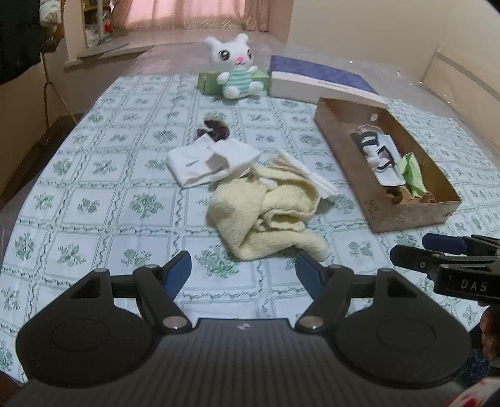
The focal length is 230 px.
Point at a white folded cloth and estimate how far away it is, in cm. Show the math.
Position in the image: (212, 163)
Endpoints: (168, 166), (255, 148)
Apparent size = √((255 − 168)² + (166 − 148)²) = 89 px
Physical size ≈ 14.6 cm
Depth = focal length × physical size ÷ apparent size = 230 × 14.6 ÷ 89 = 37.7 cm
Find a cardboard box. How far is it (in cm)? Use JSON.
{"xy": [416, 216], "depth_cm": 30.3}
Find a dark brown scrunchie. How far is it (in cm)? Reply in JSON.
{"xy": [214, 129], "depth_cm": 40.7}
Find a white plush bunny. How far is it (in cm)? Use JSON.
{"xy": [237, 69], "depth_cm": 51.8}
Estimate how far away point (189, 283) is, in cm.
24.9
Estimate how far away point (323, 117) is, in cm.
47.9
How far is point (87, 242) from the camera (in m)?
0.262
